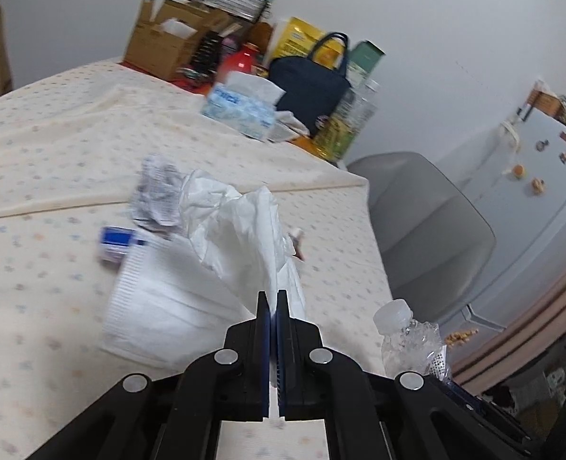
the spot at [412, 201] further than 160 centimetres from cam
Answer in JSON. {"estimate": false}
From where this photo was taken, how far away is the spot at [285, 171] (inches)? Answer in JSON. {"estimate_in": 19.5}
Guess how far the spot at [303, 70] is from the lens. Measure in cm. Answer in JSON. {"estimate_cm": 66.3}
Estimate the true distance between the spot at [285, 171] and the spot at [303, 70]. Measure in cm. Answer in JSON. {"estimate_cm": 35.1}
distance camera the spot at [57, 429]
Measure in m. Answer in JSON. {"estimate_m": 0.105}
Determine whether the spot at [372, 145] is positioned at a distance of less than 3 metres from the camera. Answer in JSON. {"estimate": true}
